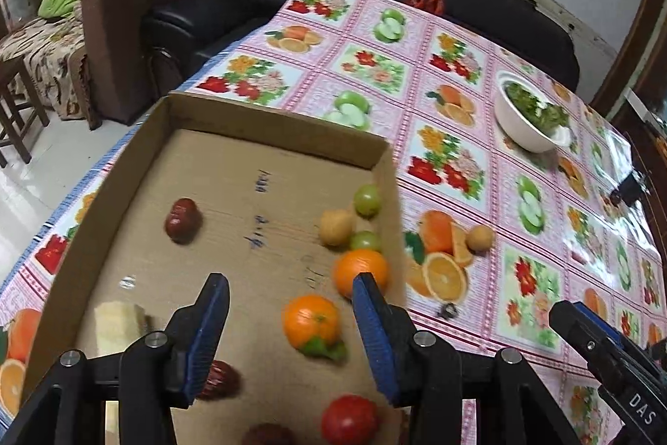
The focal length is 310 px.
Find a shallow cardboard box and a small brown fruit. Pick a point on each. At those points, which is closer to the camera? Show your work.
Shallow cardboard box: pixel (261, 174), depth ~ 25.2 cm
Small brown fruit: pixel (185, 219), depth ~ 20.0 cm
Depths: 20.0 < 25.2
Answer: small brown fruit
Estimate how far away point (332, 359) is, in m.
0.174
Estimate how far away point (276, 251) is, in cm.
21.3
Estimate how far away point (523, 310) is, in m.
0.208
